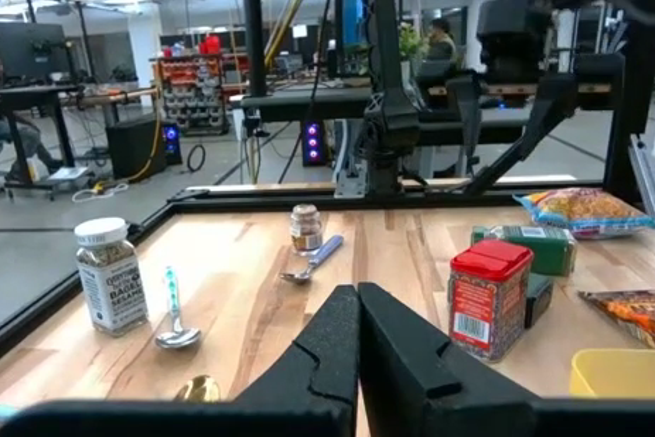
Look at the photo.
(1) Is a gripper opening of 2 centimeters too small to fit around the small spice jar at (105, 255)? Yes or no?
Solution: yes
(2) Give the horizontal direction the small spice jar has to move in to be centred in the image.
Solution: right
